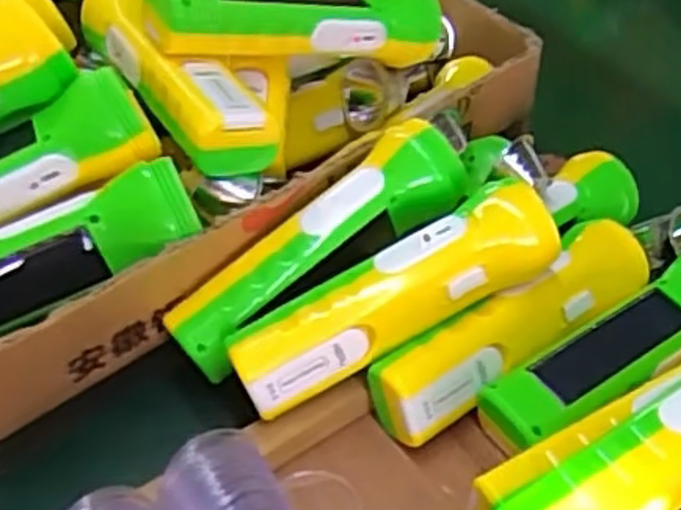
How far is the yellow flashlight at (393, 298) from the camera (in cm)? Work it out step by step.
Opposite edges: (239, 380), (549, 209)
Physical size ≈ 16.9 cm
Size in pixels = sqrt((549 - 239)^2 + (380 - 209)^2) = 354 px
Focal length ≈ 900 px
Depth = focal length * physical size / size in pixels = 900 * 16.9 / 354 = 43.0 cm
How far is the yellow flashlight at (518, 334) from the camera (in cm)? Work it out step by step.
Opposite edges: (376, 419), (637, 241)
Physical size ≈ 16.1 cm
Size in pixels = sqrt((637 - 376)^2 + (419 - 241)^2) = 316 px
Depth = focal length * physical size / size in pixels = 900 * 16.1 / 316 = 45.9 cm
